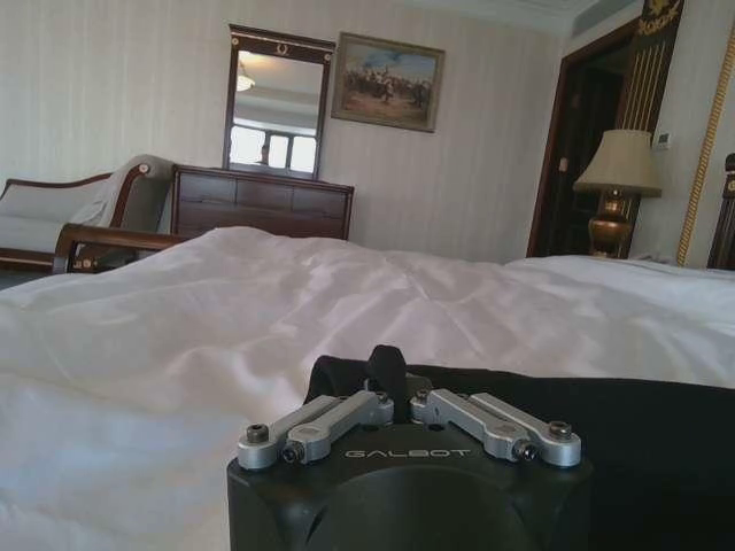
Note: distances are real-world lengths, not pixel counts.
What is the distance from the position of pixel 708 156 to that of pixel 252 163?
109.66 inches

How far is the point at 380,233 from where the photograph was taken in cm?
362.8

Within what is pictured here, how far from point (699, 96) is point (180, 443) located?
9.411ft

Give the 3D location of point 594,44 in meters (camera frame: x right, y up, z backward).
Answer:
(1.579, 1.670, -3.158)

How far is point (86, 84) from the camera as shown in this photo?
312.2 centimetres

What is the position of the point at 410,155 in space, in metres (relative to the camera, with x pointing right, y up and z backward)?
(0.321, 0.990, -3.556)

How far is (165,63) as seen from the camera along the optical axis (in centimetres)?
317.4

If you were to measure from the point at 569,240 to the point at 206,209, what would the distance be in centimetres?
272.6

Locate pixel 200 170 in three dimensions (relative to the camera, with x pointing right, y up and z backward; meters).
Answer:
(-1.080, 0.710, -2.881)

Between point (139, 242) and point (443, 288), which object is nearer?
point (443, 288)

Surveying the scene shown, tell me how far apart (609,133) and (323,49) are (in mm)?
2020

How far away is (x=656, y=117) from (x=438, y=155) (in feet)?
4.95

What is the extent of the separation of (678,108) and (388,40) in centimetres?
199.7

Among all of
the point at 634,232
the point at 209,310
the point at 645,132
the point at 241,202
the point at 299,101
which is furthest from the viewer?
the point at 299,101

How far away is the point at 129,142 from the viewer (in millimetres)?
3227

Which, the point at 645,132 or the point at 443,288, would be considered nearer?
the point at 443,288

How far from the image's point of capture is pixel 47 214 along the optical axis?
10.055 feet

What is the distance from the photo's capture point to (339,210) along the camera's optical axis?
10.029 ft

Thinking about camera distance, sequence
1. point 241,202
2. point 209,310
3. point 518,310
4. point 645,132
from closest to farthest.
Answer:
point 209,310, point 518,310, point 645,132, point 241,202

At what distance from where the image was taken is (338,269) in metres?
0.90

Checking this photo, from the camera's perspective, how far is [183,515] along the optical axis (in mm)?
206

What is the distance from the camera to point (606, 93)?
330.8cm
